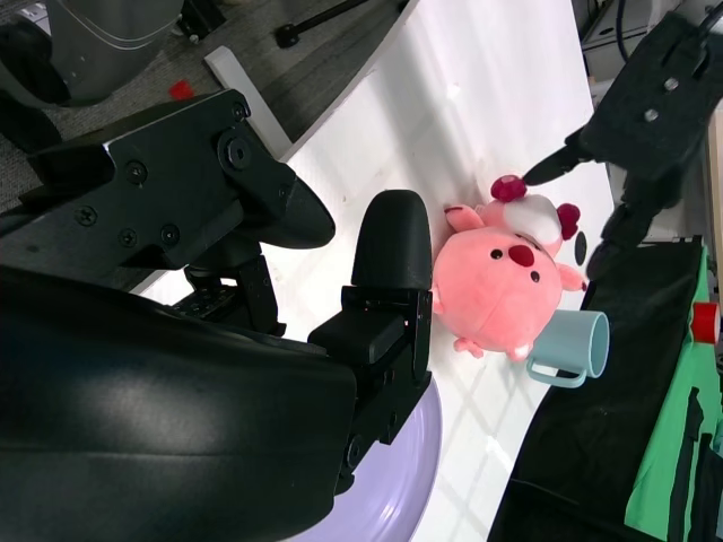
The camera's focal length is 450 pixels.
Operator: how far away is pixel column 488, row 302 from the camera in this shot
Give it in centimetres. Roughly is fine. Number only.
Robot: 40
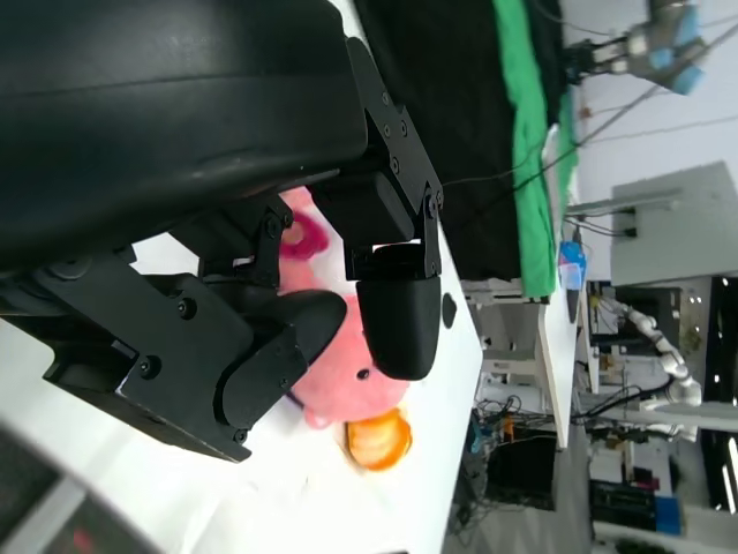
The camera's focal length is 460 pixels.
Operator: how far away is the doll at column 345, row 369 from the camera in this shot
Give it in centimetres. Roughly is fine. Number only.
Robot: 33
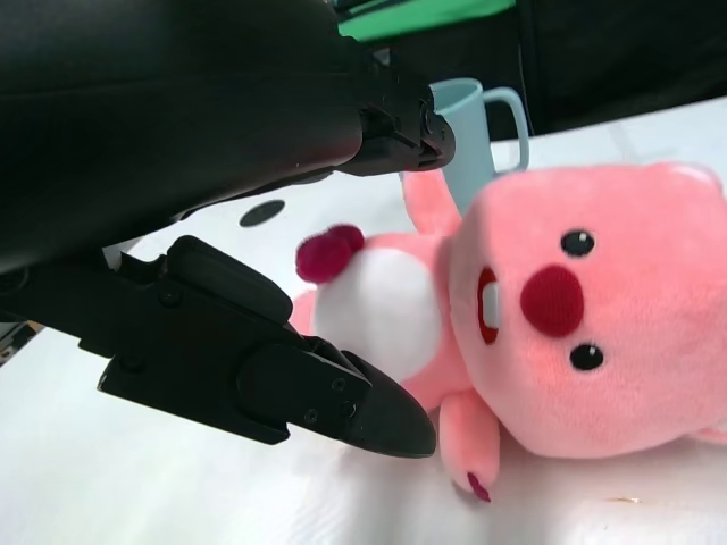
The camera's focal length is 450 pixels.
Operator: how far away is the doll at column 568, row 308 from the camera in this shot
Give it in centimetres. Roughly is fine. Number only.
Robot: 14
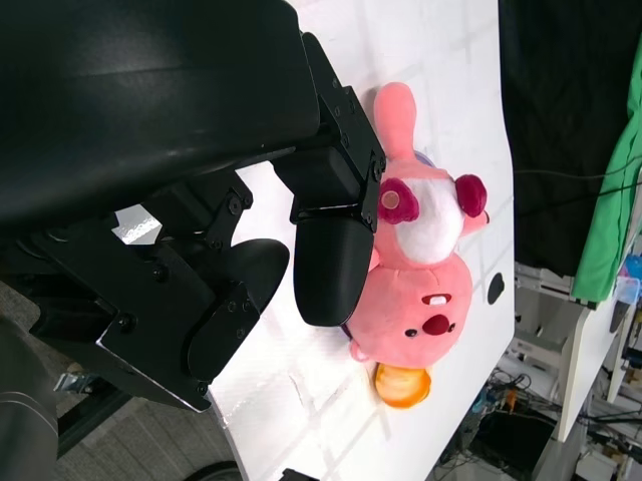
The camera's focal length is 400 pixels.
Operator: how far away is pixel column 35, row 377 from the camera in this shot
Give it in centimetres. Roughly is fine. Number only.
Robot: 41
